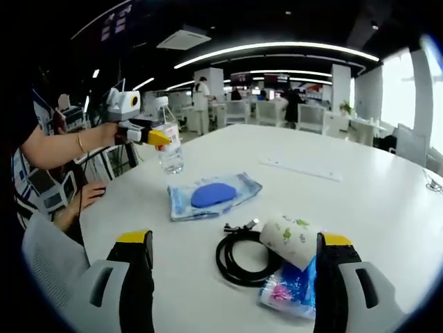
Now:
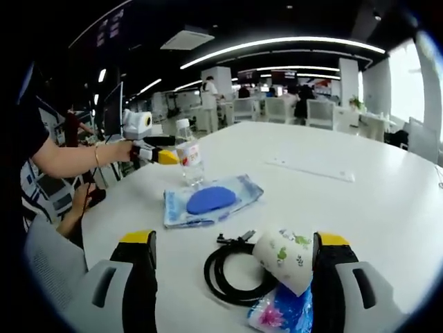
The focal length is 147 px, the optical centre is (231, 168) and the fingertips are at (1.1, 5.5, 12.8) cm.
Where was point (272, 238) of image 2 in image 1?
[276, 223]
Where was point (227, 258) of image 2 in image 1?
[235, 245]
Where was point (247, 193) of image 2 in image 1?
[246, 188]
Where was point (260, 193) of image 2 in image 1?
[259, 188]
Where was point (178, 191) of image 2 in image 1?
[181, 187]
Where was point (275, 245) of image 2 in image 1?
[279, 227]
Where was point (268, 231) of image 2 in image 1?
[272, 217]
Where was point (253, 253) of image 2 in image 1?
[260, 238]
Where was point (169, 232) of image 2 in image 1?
[175, 224]
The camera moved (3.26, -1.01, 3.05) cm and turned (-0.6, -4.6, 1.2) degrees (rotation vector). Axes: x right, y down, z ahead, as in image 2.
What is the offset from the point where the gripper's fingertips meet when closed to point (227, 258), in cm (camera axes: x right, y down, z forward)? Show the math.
Match in image 1: (235, 245)
Lens distortion: large, but it has little effect on this depth
With the camera's turn undone = (235, 245) rotated by (0.6, 4.6, -1.2) degrees = (248, 243)
Shift in x = 248 − 227 = 21 px
Pixels from centre = 248 − 231 = 17 px
Depth = (focal length × move right − pixels from centre × move ahead) / shift = (147 × 3.26 − 17 × 3.05) / 21 = (479.22 − 51.85) / 21 = 427.37 / 21 = 20.4 cm
Right of the camera ≈ -0.6 cm
Down from the camera ≈ 14.4 cm
Offset = (right, down, depth) − fingertips = (-0.6, 14.4, 20.4) − (1.1, 5.5, 12.8) = (-1.7, 8.9, 7.6) cm
Between the fingers? no
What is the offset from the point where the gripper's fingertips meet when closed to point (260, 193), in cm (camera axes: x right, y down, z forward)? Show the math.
Match in image 1: (259, 188)
Lens distortion: small
With the camera's turn undone = (259, 188) rotated by (0.6, 4.6, -1.2) degrees = (272, 186)
Shift in x = 272 − 260 = 12 px
Pixels from centre = 272 − 231 = 41 px
Depth = (focal length × move right − pixels from centre × move ahead) / shift = (147 × 3.26 − 41 × 3.05) / 12 = (479.22 − 125.05) / 12 = 354.17 / 12 = 29.5 cm
Right of the camera ≈ 6.0 cm
Down from the camera ≈ 5.1 cm
Offset = (right, down, depth) − fingertips = (6.0, 5.1, 29.5) − (1.1, 5.5, 12.8) = (4.9, -0.4, 16.7) cm
Between the fingers? no
